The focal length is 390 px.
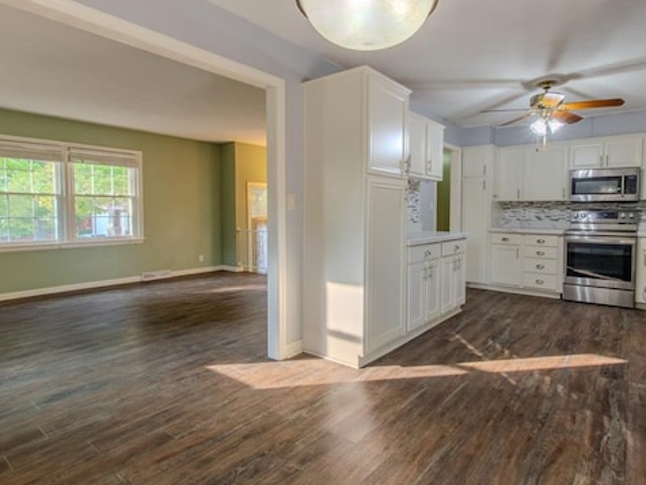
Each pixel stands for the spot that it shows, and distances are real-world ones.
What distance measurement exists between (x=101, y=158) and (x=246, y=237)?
2.67m

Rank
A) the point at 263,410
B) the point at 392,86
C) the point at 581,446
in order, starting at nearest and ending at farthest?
the point at 581,446, the point at 263,410, the point at 392,86

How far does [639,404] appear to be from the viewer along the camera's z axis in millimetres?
2269

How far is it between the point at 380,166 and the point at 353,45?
172 cm

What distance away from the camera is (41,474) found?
1930 mm

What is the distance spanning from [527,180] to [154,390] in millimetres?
5139

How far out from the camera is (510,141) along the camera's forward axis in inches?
220

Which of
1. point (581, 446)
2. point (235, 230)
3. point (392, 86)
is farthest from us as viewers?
point (235, 230)

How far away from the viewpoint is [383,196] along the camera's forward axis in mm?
3028

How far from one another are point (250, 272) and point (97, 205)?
2.66 meters

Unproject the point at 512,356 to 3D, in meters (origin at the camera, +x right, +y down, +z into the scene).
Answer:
(1.53, 0.92, 3.08)

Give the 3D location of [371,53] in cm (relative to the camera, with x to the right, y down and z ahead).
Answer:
(42, -160, 325)

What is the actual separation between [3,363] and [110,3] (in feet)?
9.13

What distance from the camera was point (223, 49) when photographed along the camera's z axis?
2.62 meters

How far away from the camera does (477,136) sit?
18.7 ft

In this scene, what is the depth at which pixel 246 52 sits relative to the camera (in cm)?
275

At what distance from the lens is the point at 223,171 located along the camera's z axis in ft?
25.7

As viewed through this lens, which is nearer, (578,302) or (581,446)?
(581,446)

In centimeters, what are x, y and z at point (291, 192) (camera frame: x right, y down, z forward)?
(-24, -40, 312)

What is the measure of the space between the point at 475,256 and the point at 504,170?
1.32 meters

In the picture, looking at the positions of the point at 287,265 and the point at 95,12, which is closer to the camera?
the point at 95,12

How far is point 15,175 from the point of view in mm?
5537

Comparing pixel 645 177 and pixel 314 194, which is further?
pixel 645 177
